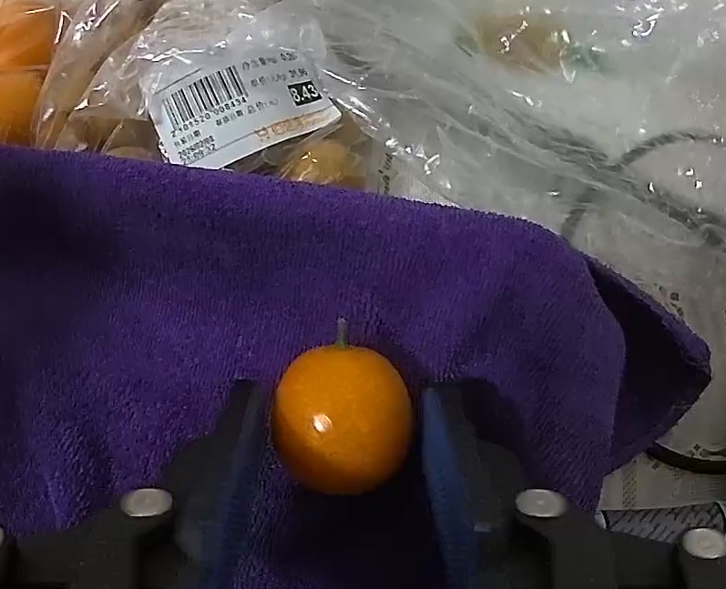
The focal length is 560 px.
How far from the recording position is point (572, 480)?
0.103 meters

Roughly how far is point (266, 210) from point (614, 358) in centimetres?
8.6

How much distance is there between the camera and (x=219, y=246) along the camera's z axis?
134 mm

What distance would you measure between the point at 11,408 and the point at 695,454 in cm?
19.0

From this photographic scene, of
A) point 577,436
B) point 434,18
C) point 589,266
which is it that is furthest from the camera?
point 434,18

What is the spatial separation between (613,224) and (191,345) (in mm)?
132

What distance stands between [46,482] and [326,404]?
0.079 metres

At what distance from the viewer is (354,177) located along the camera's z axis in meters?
0.150

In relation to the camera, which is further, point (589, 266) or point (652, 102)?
point (652, 102)

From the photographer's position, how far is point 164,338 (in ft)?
0.463

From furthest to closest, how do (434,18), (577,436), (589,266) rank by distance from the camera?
(434,18) → (589,266) → (577,436)

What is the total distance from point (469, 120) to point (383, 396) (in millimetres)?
89

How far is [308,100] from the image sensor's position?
150 millimetres

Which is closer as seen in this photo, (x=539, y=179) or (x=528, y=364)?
(x=528, y=364)

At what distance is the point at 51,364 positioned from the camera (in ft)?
0.448

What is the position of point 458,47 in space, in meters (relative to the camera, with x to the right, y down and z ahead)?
(0.031, -0.078, 0.165)

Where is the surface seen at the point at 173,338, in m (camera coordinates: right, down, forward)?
(-0.049, 0.012, 0.141)

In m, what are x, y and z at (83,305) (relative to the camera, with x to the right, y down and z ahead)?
(-0.078, 0.004, 0.144)

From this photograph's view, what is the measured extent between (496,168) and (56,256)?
0.424 ft

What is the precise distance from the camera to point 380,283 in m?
0.130

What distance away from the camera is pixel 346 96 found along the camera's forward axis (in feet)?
0.472

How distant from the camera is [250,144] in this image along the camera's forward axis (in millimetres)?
148

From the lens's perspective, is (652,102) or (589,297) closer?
(589,297)
